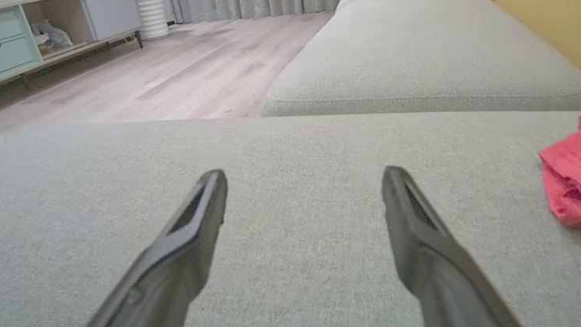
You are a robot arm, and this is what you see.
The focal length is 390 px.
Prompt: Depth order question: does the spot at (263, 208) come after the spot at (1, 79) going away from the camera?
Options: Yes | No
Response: No

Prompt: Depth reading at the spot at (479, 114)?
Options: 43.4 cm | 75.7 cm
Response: 43.4 cm

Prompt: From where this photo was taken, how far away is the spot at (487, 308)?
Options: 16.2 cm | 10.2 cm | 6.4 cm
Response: 6.4 cm

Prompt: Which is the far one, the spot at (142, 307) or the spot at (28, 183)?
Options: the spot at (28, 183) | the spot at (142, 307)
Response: the spot at (28, 183)

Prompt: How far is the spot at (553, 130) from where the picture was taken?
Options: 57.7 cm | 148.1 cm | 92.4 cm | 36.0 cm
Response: 36.0 cm

